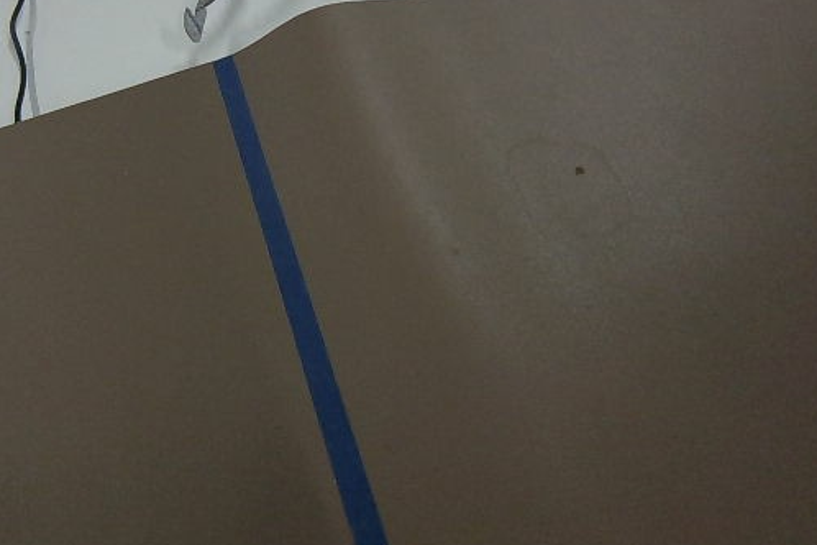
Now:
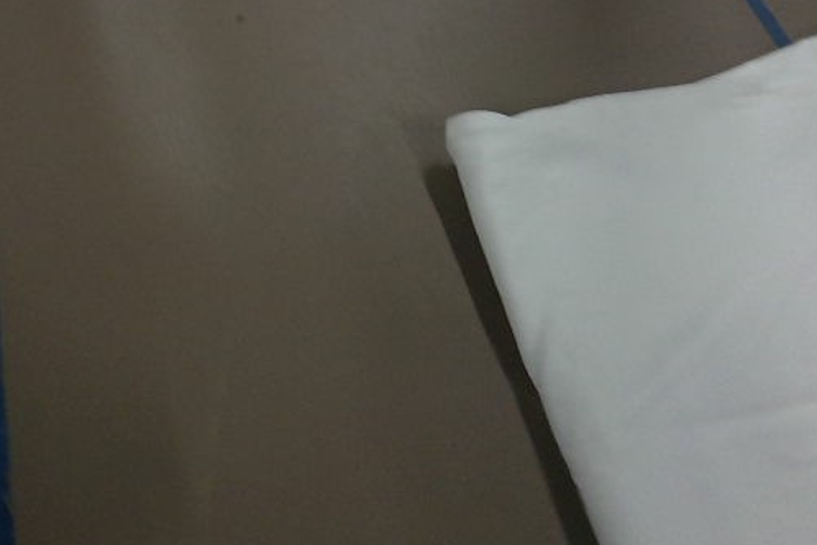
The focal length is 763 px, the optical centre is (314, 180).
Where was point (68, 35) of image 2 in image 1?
[385, 224]
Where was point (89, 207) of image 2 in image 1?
[466, 445]
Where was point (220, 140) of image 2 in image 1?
[597, 334]
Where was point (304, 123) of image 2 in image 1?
[696, 297]
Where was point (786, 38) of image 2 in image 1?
out of view
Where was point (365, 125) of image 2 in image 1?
[775, 288]
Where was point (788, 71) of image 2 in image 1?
out of view
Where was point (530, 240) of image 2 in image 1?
out of view
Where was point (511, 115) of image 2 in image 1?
out of view
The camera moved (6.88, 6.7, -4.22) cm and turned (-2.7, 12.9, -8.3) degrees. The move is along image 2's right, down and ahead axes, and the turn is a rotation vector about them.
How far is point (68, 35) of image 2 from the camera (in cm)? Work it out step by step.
Same point in image 1: (385, 224)
Lens distortion: small
With the camera's turn undone = (385, 224) rotated by (2.7, -12.9, 8.3) degrees = (208, 185)
Shift in y = 185 - 35 = 150 px
Pixels from centre = 185 - 180 = 5 px
Depth = (focal length × move down - pixels from centre × move ahead) / shift = (763 × 6.7 - 5 × (-4.22)) / 150 = (5112.1 - (-21.1)) / 150 = 5133.2 / 150 = 34.2 cm
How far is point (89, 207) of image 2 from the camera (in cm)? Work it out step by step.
Same point in image 1: (466, 445)
Lens distortion: small
With the camera's turn undone = (466, 445) rotated by (2.7, -12.9, 8.3) degrees = (256, 408)
Shift in y = 408 - 207 = 201 px
Pixels from centre = 408 - 180 = 228 px
Depth = (focal length × move down - pixels from centre × move ahead) / shift = (763 × 6.7 - 228 × (-4.22)) / 201 = (5112.1 - (-962.16)) / 201 = 6074.26 / 201 = 30.2 cm
